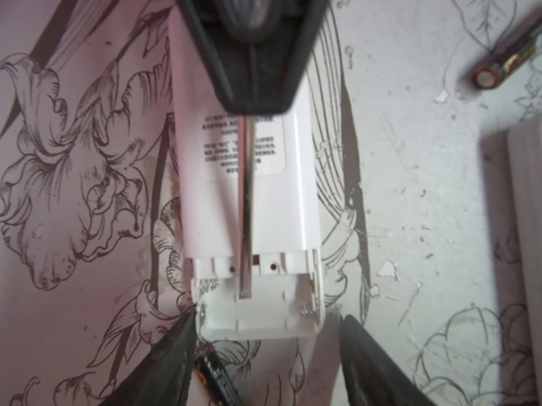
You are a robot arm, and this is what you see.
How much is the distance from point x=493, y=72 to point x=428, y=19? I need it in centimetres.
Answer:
The real-world distance between point x=493, y=72 and point x=428, y=19 is approximately 3 cm.
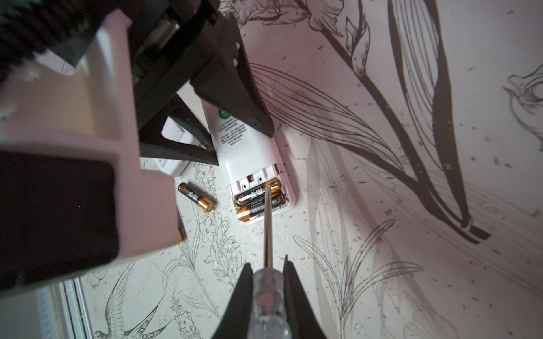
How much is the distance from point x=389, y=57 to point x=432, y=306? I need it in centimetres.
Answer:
The real-world distance between point x=389, y=57 and point x=432, y=306 is approximately 16 cm.
